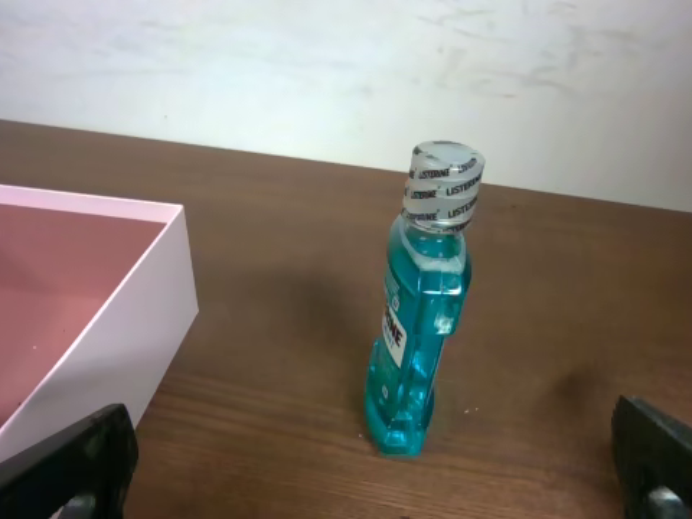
Operator: The spot at (28, 459) or the spot at (19, 97), farther from camera?
A: the spot at (19, 97) B: the spot at (28, 459)
Robot: A
Operator: am i right that the spot at (133, 176) is further from camera than the teal mouthwash bottle near (418, 312)
A: Yes B: No
Robot: A
Operator: Find the depth of the spot at (245, 325).
A: 10 in B: 14 in
Robot: B
Operator: distance camera the spot at (306, 241)
A: 18 in B: 7 in C: 11 in
Robot: A
Operator: Say the depth of the spot at (294, 395).
A: 7 in B: 33 in C: 12 in D: 20 in
Robot: C
